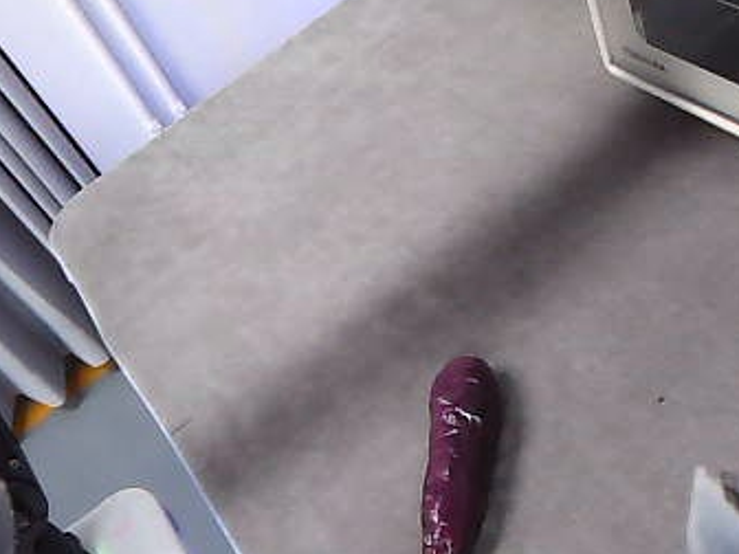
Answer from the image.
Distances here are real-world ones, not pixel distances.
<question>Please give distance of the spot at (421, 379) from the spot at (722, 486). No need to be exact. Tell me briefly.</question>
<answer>Estimated: 21 inches.</answer>
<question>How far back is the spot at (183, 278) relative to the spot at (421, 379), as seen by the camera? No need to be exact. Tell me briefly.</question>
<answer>My estimate is 6 inches.</answer>
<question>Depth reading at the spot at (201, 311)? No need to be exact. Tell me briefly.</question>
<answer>30 inches or so.</answer>
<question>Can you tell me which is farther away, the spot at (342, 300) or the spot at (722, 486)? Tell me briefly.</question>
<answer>The spot at (342, 300), I'd say.</answer>
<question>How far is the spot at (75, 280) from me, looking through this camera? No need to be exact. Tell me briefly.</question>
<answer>It's 33 inches away.</answer>
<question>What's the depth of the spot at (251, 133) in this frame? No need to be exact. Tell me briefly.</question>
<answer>35 inches, roughly.</answer>
